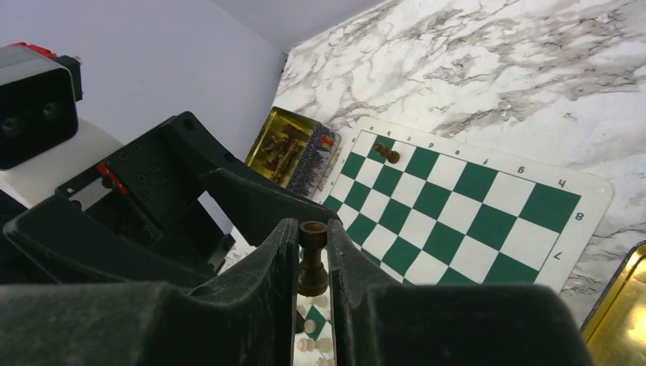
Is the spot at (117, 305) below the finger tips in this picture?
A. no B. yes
B.
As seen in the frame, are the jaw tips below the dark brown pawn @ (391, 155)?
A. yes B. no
A.
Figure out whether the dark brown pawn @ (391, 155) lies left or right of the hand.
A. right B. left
A.
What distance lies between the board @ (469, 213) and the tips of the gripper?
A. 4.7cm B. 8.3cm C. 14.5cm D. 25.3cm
D.
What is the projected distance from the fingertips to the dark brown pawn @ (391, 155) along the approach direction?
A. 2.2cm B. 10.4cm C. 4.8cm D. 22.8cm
D.
